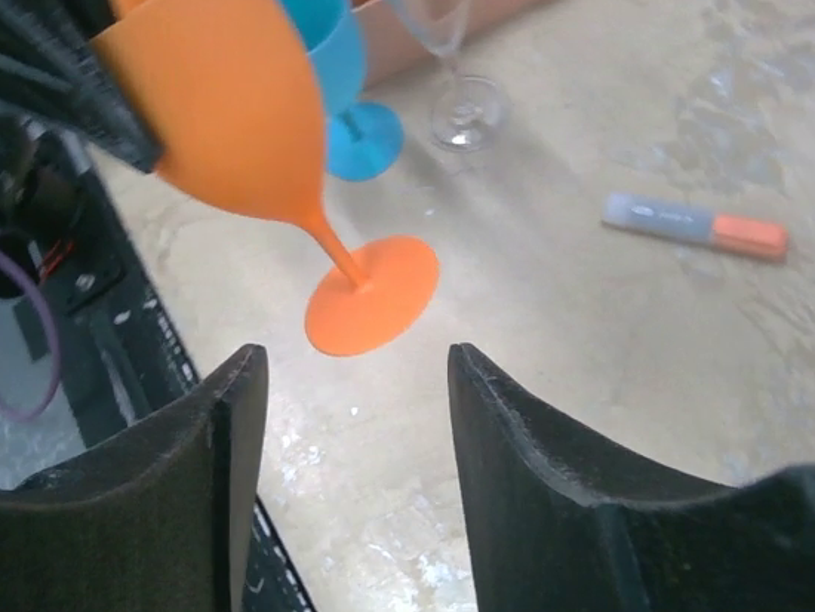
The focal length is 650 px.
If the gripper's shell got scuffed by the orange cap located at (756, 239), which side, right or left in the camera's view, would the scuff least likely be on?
left

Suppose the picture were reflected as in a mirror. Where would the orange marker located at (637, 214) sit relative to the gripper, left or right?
left

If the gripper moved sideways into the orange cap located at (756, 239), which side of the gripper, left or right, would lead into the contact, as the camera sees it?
right

